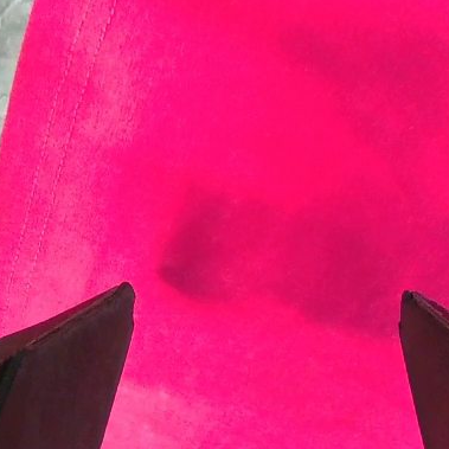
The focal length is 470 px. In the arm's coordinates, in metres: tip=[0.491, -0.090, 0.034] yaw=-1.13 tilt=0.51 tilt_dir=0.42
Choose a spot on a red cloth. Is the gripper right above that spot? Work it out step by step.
Red cloth: at (278, 143)
Spot straight below the gripper: (267, 274)
Offset right in the image ≈ 0.004 m
Offset up in the image ≈ 0.047 m
Image right, in the arm's axes = (cos(yaw), sin(yaw)) = (cos(-1.13), sin(-1.13)) = (0.427, -0.904)
Image up, in the arm's axes = (-sin(yaw), cos(yaw)) = (0.904, 0.427)
Move = offset right * image right + offset up * image up = 0.004 * (0.427, -0.904) + 0.047 * (0.904, 0.427) = (0.044, 0.016) m
New position = tip + move = (0.491, -0.090) + (0.044, 0.016) = (0.535, -0.074) m
Length of the move = sqrt(0.044^2 + 0.016^2) = 0.047 m
Lined up (within 0.02 m)? 0.047 >= 0.02, so no
